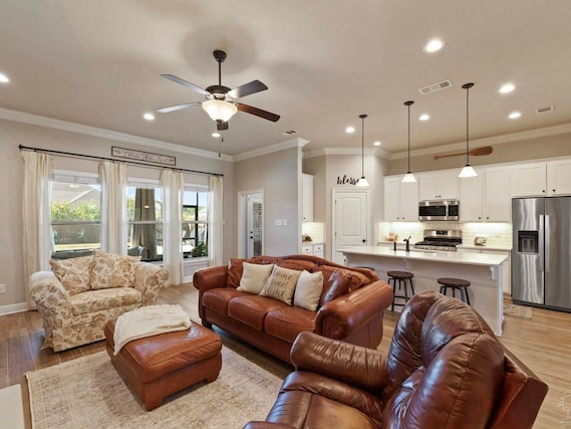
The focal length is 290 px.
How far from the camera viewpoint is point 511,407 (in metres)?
0.83

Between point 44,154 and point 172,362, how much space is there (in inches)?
166

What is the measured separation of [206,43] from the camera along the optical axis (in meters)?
2.58

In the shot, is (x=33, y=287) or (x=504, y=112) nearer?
(x=33, y=287)

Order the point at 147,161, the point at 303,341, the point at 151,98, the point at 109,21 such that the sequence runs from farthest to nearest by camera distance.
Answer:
the point at 147,161
the point at 151,98
the point at 109,21
the point at 303,341

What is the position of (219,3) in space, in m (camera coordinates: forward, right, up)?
(2.12, -0.48, 1.55)

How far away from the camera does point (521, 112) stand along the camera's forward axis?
408cm

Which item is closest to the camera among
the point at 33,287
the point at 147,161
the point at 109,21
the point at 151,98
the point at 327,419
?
the point at 327,419

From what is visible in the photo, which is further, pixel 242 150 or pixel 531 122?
pixel 242 150

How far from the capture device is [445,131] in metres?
5.00

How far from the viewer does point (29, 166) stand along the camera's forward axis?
171 inches

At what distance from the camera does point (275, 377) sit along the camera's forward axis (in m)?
2.51

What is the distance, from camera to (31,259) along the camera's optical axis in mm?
4335

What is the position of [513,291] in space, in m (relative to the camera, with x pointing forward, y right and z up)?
(4.59, 3.74, -1.27)

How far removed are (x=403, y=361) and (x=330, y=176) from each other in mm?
5003

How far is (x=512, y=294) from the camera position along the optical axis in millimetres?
4611

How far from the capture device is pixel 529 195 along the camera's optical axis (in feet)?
15.6

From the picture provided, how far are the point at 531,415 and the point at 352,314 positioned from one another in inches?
56.6

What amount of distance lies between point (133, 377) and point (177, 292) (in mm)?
3289

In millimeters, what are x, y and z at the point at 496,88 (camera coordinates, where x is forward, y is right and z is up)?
(3360, 2527, 1503)

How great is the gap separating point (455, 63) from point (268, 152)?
3.93 m

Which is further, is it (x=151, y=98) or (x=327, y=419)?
(x=151, y=98)

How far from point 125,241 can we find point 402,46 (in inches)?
204
